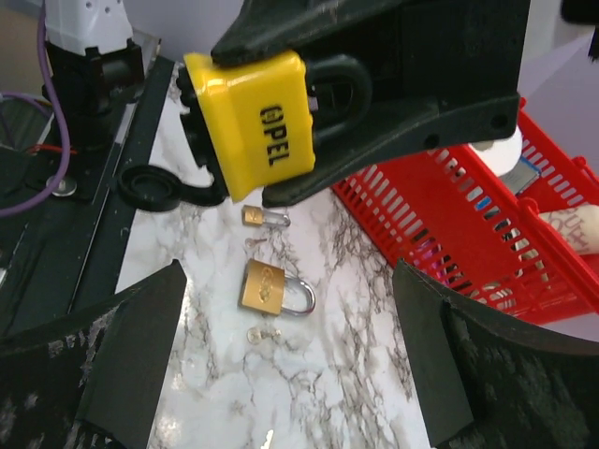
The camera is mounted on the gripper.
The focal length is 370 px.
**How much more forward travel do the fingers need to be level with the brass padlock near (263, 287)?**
6.1 in

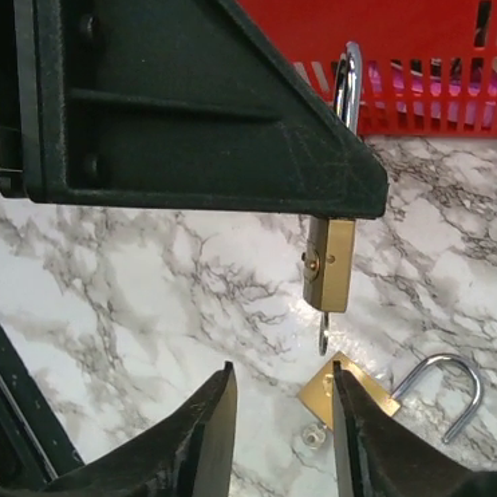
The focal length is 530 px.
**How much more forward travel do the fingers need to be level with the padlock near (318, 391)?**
5.5 in

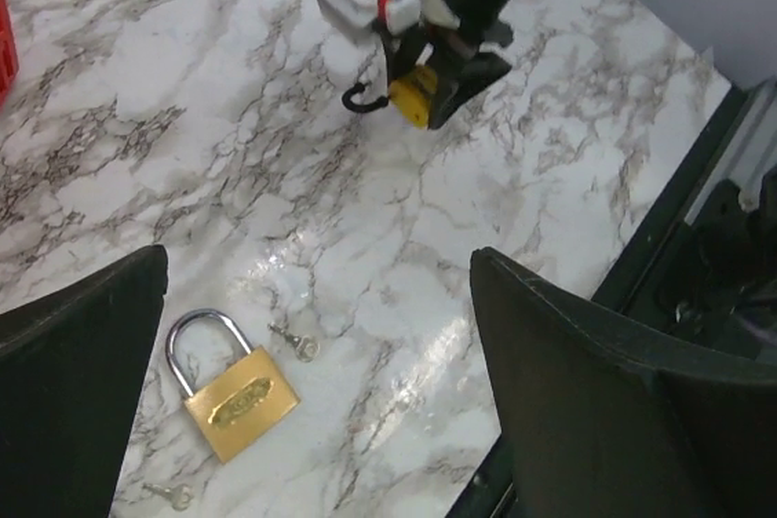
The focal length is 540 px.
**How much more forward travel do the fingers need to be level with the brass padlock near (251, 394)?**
2.1 in

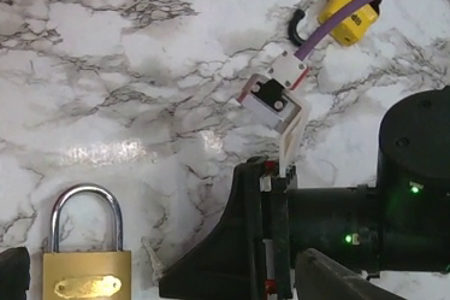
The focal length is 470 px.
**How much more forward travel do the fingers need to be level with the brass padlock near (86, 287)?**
3.4 in

